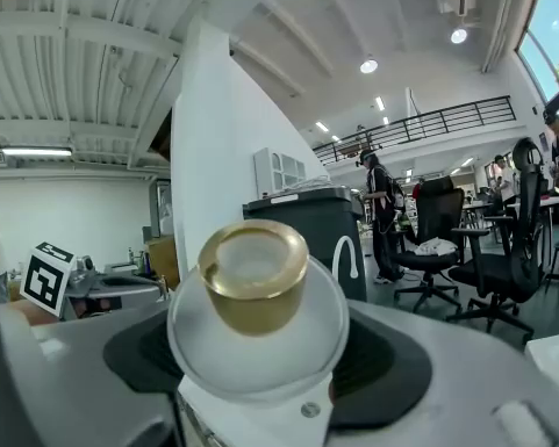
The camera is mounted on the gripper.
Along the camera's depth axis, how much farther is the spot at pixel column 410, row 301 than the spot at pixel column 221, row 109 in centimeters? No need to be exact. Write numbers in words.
Forty-six centimetres
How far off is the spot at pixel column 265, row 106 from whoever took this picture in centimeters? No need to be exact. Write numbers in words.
Two hundred twenty-one centimetres
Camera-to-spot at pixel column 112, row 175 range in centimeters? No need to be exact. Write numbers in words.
Two hundred nineteen centimetres
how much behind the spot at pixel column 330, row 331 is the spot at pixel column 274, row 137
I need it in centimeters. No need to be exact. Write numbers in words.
Two hundred twenty-one centimetres
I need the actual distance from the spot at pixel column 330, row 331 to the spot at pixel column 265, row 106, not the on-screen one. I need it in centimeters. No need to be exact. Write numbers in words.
Two hundred seventy-six centimetres
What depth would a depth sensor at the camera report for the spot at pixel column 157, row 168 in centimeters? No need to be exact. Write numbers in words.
Two hundred sixty-four centimetres
